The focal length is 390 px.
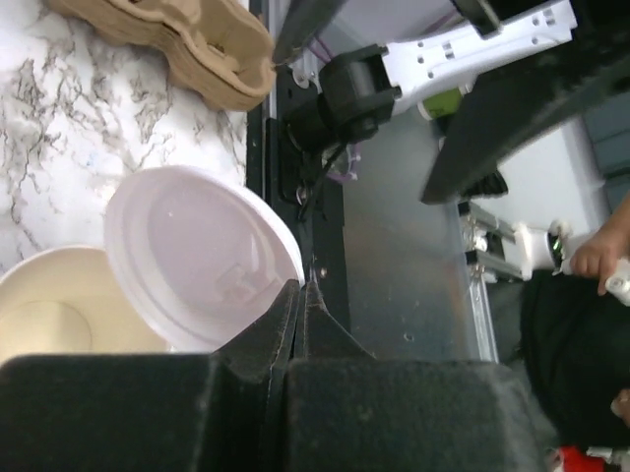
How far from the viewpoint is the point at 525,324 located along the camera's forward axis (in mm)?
953

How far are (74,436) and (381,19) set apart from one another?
785 millimetres

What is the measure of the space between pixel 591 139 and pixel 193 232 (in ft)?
8.114

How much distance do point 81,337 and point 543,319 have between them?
97.7cm

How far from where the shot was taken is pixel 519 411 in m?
0.031

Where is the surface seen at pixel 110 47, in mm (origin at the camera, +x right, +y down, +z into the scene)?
(-193, -180, 356)

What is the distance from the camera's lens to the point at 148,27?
1.045ft

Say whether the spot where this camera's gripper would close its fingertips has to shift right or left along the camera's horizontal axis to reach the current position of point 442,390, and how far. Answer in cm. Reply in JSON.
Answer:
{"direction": "right", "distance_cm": 1.7}

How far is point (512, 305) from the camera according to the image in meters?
0.951

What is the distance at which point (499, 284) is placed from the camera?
92.6 centimetres

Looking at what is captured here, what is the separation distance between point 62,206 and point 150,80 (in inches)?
6.25

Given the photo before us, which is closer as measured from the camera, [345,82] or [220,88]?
[220,88]

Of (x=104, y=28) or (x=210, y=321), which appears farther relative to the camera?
(x=104, y=28)

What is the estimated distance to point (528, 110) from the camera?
15.1 cm

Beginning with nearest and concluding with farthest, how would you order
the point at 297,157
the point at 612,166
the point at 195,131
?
1. the point at 195,131
2. the point at 297,157
3. the point at 612,166

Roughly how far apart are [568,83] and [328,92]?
30.4 cm

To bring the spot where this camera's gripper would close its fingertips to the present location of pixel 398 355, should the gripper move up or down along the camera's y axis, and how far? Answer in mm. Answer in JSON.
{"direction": "down", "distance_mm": 147}

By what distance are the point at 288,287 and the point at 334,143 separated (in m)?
0.370

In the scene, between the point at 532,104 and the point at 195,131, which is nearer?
the point at 532,104

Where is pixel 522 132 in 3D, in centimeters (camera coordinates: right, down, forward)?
(8.0, -4.3, 15.0)

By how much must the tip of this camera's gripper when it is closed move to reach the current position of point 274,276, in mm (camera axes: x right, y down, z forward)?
(-12, -3, 15)

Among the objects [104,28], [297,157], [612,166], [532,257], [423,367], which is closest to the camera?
[423,367]

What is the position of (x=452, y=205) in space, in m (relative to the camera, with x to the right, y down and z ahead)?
(0.291, -0.077, 0.831)

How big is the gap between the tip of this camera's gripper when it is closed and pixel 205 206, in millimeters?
53

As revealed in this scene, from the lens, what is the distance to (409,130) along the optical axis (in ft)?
2.518

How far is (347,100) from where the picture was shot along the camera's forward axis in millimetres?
406

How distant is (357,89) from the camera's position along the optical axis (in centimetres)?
40.0
